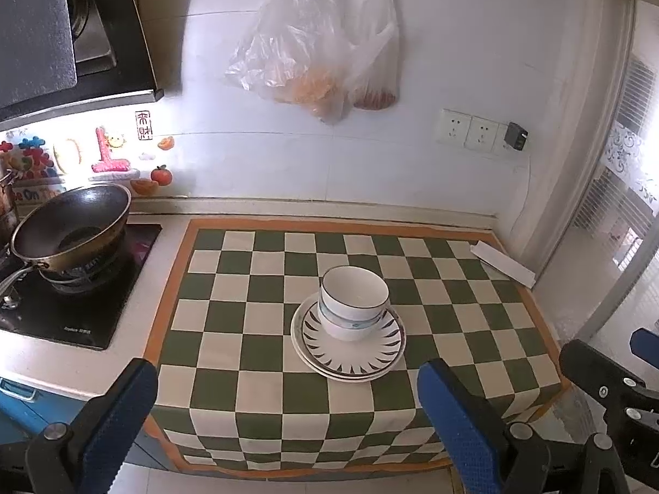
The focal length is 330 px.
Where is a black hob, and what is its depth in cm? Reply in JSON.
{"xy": [45, 313], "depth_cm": 59.6}
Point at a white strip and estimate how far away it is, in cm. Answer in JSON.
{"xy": [480, 250], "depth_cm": 80.1}
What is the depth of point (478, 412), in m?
0.078
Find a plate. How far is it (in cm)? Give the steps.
Pixel: (363, 360)
Endpoints: (290, 330), (403, 352)
Apparent size = √((403 - 290)² + (352 - 330)²) = 115 px
Physical size ≈ 20.0 cm
Distance from the camera = focal length × physical size / apparent size = 330 × 20.0 / 115 = 57.4 cm
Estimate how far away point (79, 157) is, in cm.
77.7
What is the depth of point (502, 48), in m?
0.551
